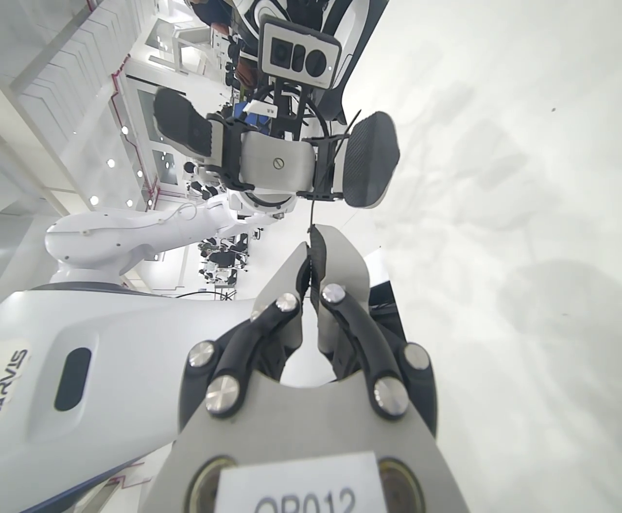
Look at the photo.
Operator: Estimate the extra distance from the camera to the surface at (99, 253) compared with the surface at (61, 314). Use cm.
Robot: 10.4 cm
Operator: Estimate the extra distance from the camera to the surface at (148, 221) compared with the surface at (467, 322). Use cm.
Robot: 28.2 cm
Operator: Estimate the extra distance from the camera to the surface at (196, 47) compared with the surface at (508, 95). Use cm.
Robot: 438.2 cm
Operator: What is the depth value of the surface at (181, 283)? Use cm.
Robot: 518.1 cm
